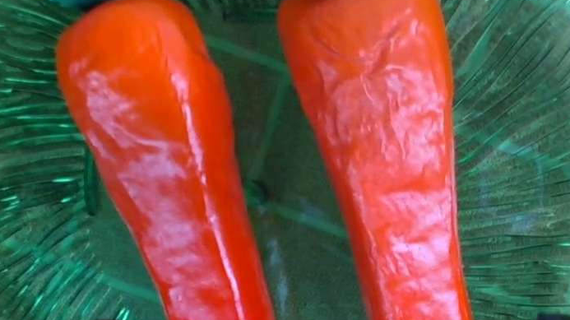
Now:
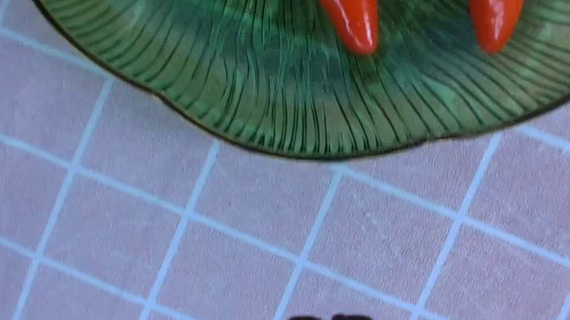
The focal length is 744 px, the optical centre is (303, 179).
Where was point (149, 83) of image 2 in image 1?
out of view
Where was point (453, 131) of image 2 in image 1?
out of view
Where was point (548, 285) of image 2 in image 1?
out of view
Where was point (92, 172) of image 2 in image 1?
out of view
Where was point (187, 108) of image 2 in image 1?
out of view
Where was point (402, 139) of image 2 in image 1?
out of view
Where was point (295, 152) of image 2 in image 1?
out of view
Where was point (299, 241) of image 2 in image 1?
out of view
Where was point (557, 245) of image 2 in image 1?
out of view
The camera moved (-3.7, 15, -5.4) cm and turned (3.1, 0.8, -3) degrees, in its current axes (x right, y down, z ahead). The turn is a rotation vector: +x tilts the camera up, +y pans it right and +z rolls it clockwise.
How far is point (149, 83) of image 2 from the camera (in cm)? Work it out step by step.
Same point in image 1: out of view, so can't triangulate
Estimated depth ≈ 26.3 cm
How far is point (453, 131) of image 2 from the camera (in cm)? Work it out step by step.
Same point in image 1: out of view, so can't triangulate
Estimated depth ≈ 24.9 cm
